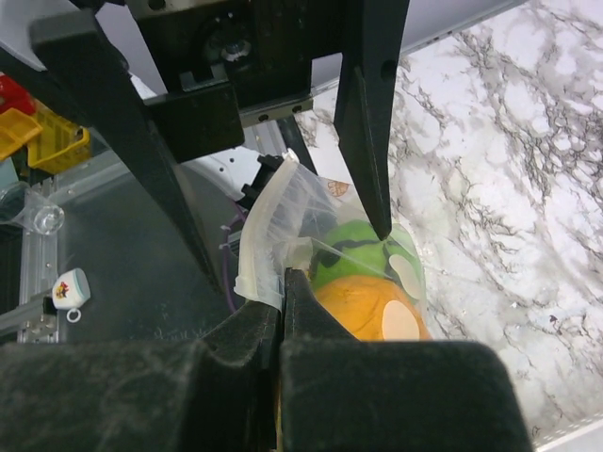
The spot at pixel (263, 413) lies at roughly 0.063 m from the camera.
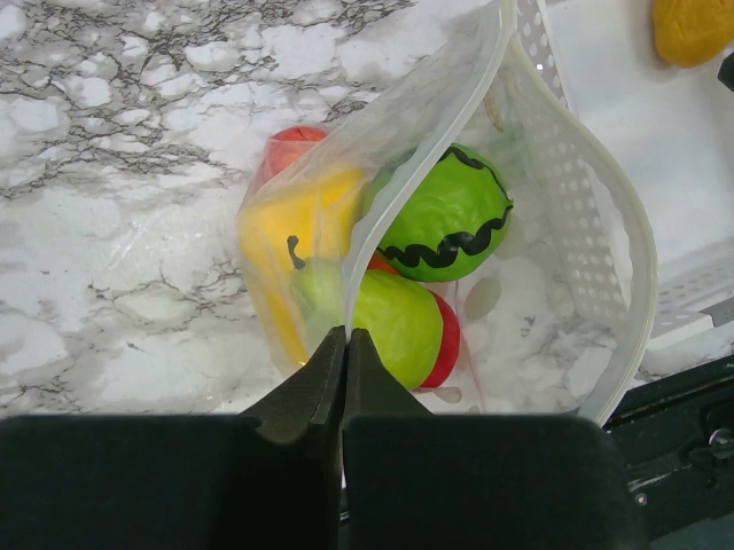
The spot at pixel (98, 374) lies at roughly 0.346 m from the camera.
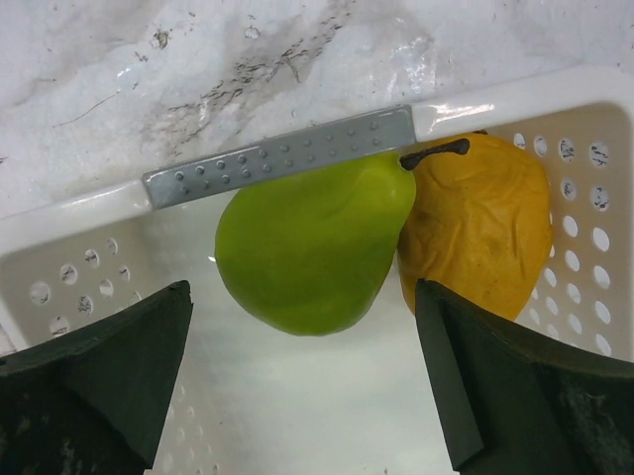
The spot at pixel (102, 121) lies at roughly 0.187 m from the camera.
